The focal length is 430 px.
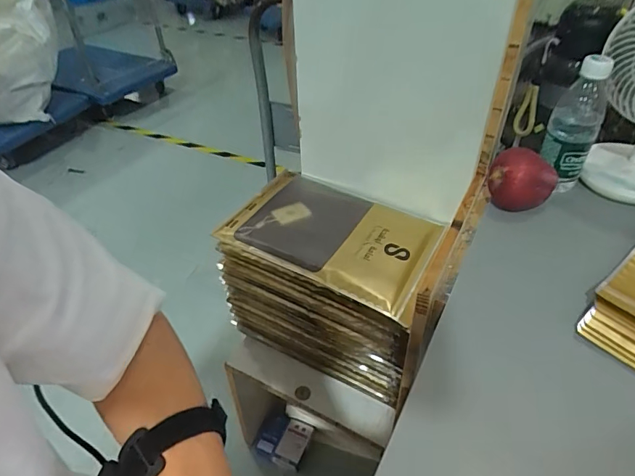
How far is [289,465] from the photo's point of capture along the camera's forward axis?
972mm

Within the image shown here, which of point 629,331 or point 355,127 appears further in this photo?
point 355,127

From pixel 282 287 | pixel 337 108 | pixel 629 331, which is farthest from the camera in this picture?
pixel 337 108

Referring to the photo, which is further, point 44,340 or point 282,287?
point 282,287

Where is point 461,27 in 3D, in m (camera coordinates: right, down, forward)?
(0.163, -0.237, 0.482)

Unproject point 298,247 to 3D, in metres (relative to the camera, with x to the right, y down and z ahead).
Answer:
(-0.029, 0.016, 0.702)

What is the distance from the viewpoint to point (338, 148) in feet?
3.397

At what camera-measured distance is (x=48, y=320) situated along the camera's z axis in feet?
0.844

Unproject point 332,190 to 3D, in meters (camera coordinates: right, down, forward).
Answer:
(0.030, -0.091, 0.826)

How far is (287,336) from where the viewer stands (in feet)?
2.613

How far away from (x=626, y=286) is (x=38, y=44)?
7.306 feet

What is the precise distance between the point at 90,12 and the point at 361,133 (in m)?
1.817

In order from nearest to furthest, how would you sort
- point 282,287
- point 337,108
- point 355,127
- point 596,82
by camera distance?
point 596,82 → point 282,287 → point 337,108 → point 355,127

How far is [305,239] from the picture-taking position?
718mm

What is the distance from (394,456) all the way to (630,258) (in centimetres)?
35.8

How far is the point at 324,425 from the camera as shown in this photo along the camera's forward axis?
1.017m

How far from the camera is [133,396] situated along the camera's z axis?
1.026 feet

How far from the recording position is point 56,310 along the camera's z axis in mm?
262

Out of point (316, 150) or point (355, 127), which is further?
point (316, 150)

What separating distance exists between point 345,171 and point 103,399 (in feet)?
2.948

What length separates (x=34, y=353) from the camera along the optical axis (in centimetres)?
26.0

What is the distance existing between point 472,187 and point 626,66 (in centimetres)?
22.6

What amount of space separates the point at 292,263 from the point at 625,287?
0.436 metres
